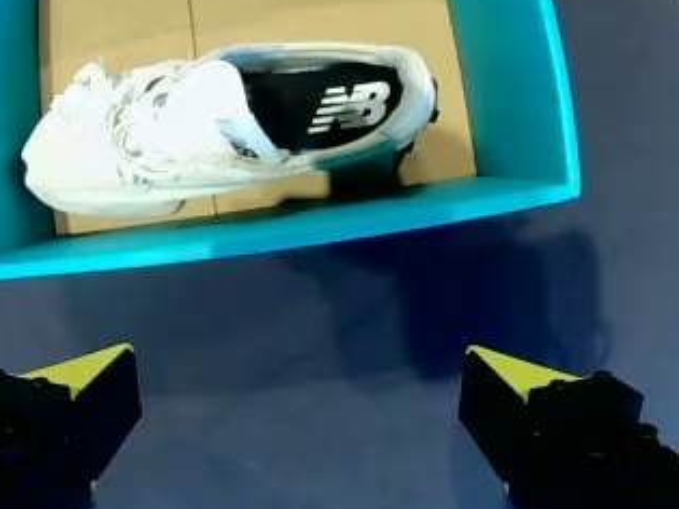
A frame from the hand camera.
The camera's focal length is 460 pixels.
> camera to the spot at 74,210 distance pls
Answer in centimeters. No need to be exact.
Estimated at 28 cm.
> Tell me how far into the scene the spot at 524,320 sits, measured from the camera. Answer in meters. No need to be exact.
0.39 m or so.
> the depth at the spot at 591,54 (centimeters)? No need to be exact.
About 35 cm.
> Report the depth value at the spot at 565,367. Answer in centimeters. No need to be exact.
Its depth is about 40 cm.
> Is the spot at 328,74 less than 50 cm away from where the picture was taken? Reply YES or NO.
YES.
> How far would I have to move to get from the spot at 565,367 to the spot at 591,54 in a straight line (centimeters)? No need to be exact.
About 30 cm apart.
